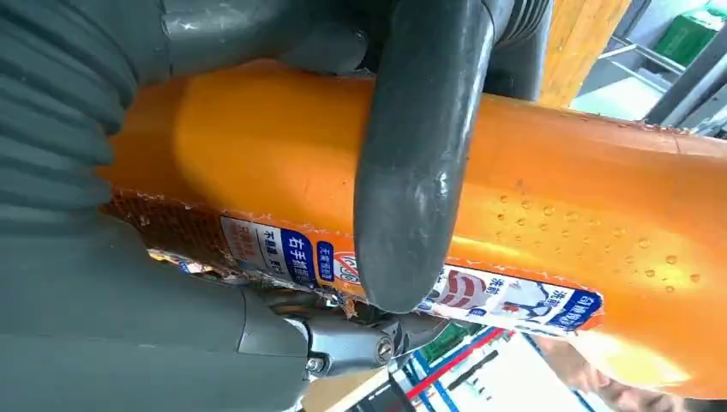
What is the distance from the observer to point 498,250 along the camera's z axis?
0.10 m
